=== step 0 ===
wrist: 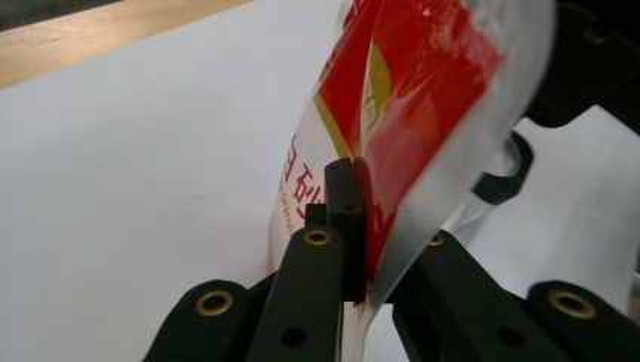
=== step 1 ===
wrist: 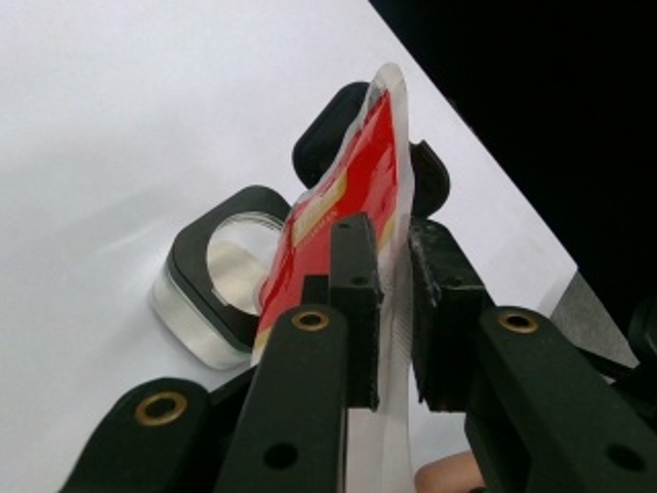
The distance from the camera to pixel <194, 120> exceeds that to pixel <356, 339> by 25.9 centimeters.
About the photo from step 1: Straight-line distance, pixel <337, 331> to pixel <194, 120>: 30.7 centimeters.
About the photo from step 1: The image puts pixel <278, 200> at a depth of 25.0 centimeters.
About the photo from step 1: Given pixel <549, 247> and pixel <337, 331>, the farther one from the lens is pixel <549, 247>.
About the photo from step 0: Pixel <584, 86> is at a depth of 23.0 centimeters.
